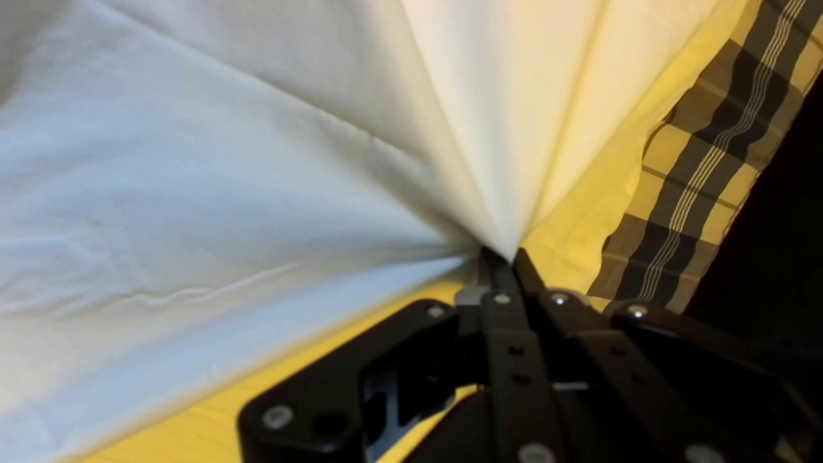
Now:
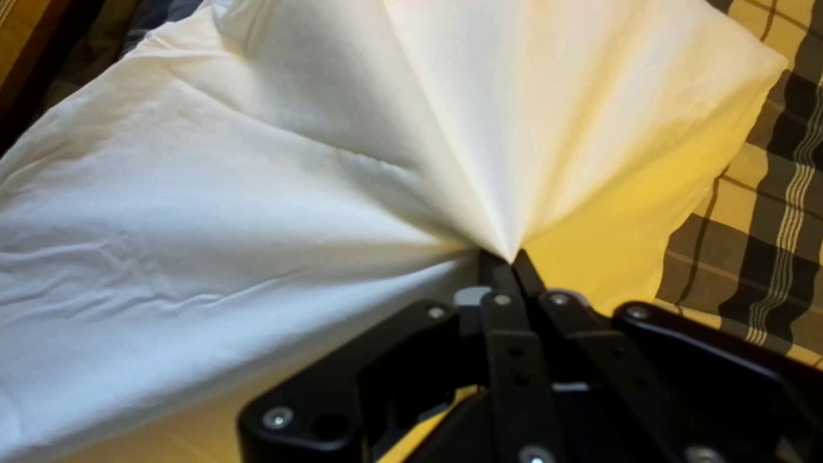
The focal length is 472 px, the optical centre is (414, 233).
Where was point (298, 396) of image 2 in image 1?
on the gripper
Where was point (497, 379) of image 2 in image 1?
on the gripper
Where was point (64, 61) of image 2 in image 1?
out of view
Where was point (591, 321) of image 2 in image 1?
on the gripper
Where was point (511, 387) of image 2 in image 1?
on the gripper
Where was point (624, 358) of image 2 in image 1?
on the gripper
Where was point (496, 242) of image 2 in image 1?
moved
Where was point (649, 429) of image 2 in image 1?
on the gripper
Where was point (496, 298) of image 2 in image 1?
on the gripper
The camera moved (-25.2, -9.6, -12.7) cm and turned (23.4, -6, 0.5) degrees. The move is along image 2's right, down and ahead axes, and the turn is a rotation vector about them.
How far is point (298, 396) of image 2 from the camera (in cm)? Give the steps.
Same point in image 1: it moves with the camera, so can't triangulate
Estimated depth ≈ 9.1 cm
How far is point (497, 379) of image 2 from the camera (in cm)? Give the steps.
Same point in image 1: it moves with the camera, so can't triangulate
Estimated depth ≈ 9.0 cm
